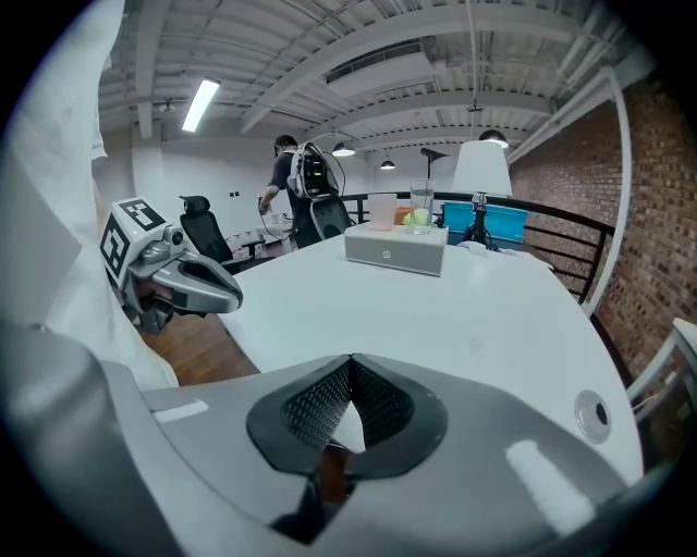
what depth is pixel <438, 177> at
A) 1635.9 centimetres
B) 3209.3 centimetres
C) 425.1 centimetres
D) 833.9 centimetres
C
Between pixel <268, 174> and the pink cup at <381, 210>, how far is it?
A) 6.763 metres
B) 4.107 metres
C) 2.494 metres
B
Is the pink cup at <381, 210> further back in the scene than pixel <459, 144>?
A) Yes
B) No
B
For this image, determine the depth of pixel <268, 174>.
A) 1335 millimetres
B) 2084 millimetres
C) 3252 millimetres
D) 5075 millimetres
C
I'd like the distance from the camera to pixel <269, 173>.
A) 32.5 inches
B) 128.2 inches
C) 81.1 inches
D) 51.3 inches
B
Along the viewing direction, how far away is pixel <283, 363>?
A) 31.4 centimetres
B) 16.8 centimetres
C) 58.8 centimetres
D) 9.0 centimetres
B
